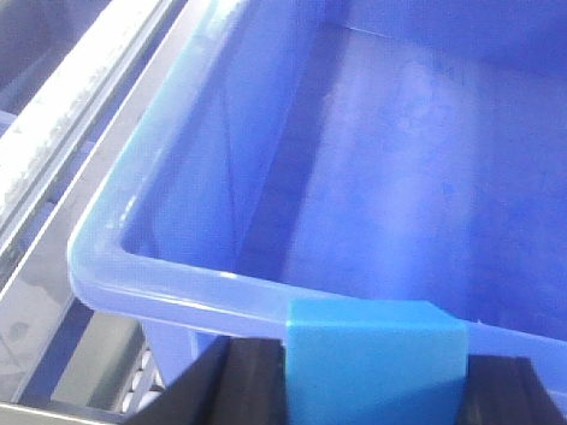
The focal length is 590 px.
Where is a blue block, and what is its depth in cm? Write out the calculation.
Location: (376, 367)
Edge pixels: (288, 400), (457, 404)
Apparent span = √((457 - 288)² + (404 - 400)²) = 169 px
True span ≈ 3.1 cm
Depth = focal length × true span / apparent span = 590 × 3.1 / 169 = 10.8 cm
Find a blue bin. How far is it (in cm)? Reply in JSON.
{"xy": [533, 167], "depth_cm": 53.1}
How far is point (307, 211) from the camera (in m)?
0.455
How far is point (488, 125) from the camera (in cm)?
55.7
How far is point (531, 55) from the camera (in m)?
0.606
